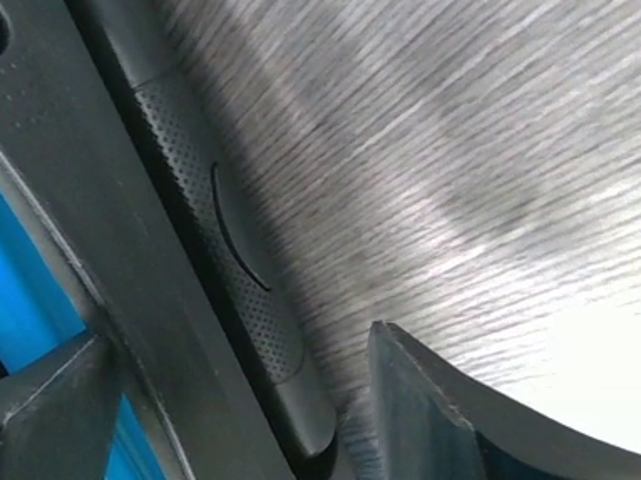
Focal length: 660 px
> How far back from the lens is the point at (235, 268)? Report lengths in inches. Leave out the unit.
7.1
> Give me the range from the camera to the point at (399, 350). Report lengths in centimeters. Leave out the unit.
12.1
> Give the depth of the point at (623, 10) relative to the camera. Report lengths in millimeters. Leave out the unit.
130
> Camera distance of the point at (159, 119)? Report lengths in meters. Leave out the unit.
0.164
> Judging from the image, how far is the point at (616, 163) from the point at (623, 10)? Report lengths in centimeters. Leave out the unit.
3.1
